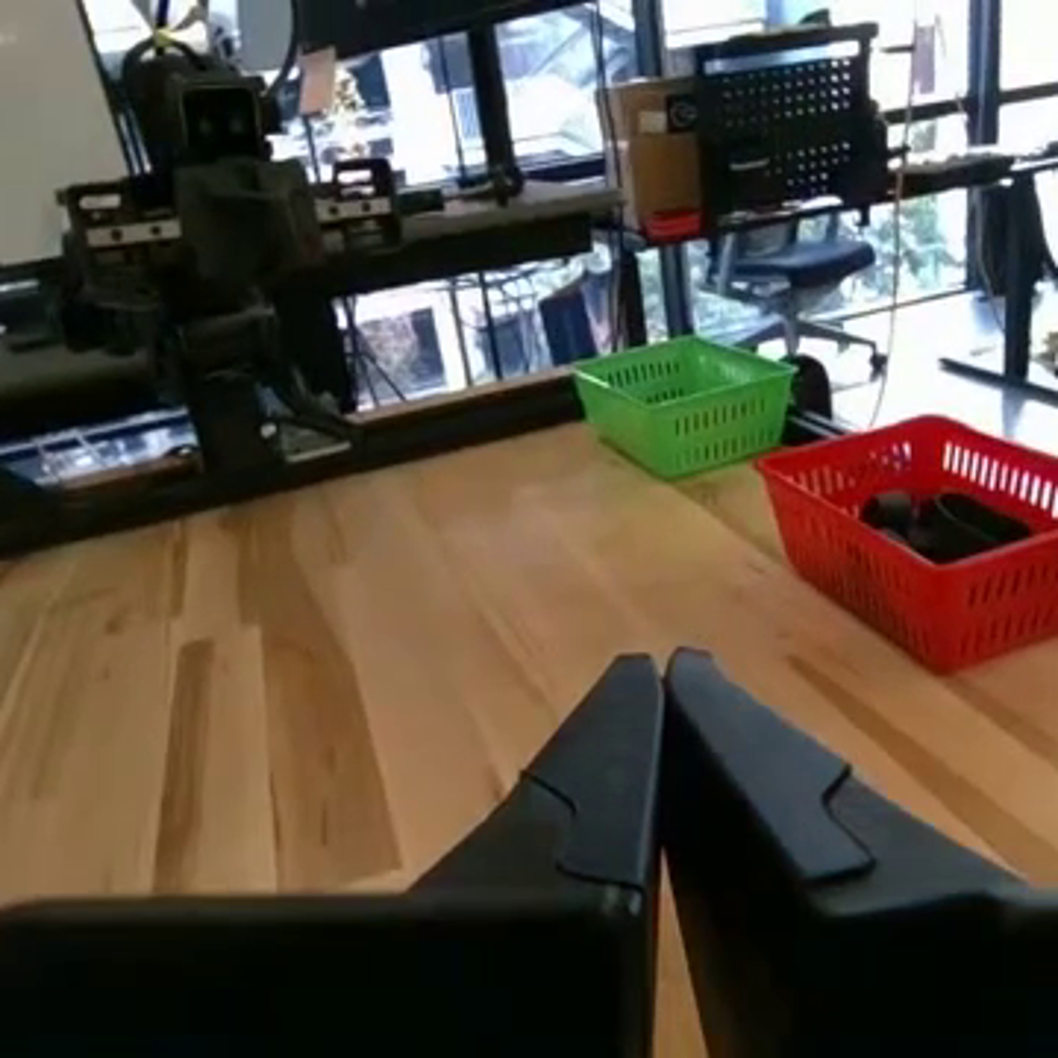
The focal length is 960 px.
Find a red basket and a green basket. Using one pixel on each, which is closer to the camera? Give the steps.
Red basket: pixel (959, 612), depth ≈ 37.3 cm
Green basket: pixel (665, 424), depth ≈ 60.7 cm
Depths: 37.3 < 60.7
Closer to the camera: red basket
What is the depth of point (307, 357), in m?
0.98
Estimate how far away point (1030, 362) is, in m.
3.24
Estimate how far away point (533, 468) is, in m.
0.69
